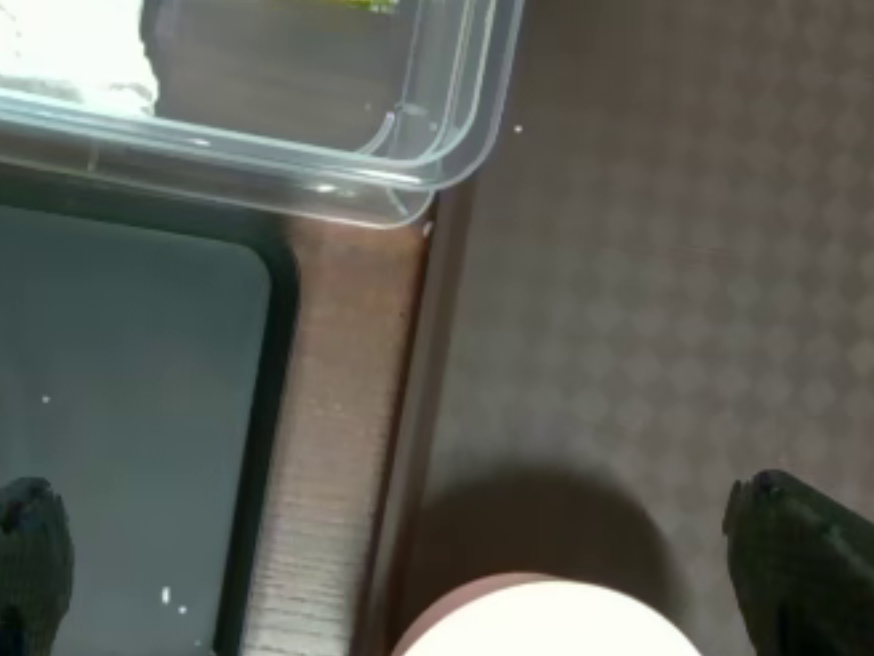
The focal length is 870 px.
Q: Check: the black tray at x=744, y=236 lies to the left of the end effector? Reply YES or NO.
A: NO.
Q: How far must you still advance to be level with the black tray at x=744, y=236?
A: 225 mm.
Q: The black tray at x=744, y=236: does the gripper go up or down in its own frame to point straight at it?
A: Down.
